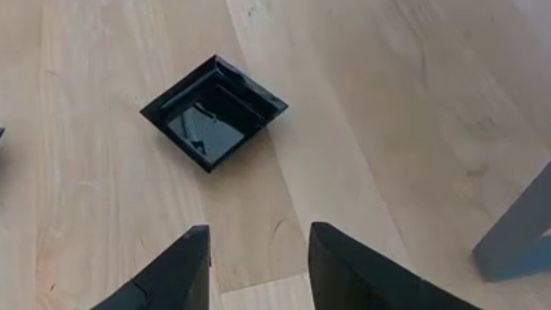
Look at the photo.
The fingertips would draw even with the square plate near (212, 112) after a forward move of 17.1 cm.
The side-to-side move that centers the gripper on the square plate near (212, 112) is 1.1 cm to the left.
